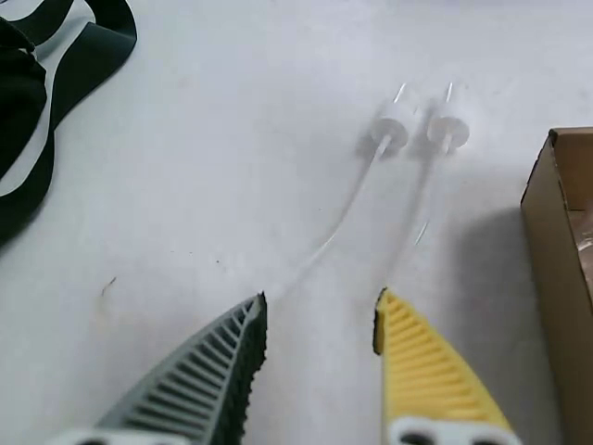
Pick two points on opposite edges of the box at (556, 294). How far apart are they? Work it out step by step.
True size ~ 10.8 cm
Endpoints: (556, 129), (556, 384)
Size in the image = 384 - 129 = 255 px
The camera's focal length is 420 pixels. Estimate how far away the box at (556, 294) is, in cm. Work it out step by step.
Depth = focal length * true size / size in the image = 420 * 10.8 / 255 = 17.8 cm
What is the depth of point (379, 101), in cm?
29.5
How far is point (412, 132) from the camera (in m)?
0.271
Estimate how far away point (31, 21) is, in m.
0.368
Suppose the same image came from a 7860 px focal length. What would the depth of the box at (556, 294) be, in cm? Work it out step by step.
Depth = focal length * true size / size in the image = 7860 * 10.8 / 255 = 332.9 cm
